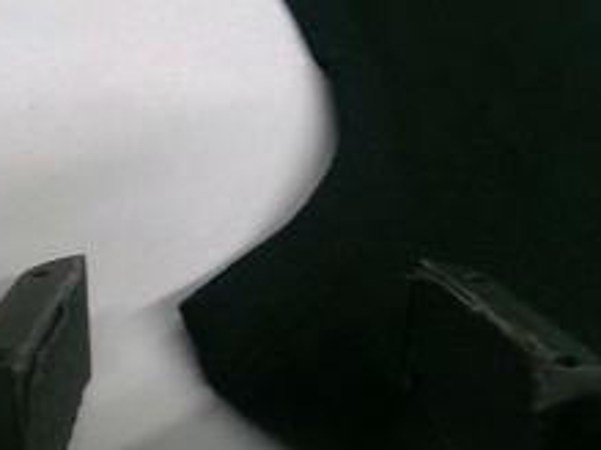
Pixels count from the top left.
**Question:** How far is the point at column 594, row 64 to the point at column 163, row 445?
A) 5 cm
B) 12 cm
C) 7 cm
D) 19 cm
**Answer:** D

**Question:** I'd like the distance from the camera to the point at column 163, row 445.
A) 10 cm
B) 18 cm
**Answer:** A

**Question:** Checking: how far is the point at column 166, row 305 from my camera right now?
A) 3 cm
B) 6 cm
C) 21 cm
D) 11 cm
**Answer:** D

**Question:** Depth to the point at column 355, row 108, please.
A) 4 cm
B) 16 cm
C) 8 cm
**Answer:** B

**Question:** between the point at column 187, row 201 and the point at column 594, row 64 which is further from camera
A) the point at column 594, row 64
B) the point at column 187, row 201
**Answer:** A

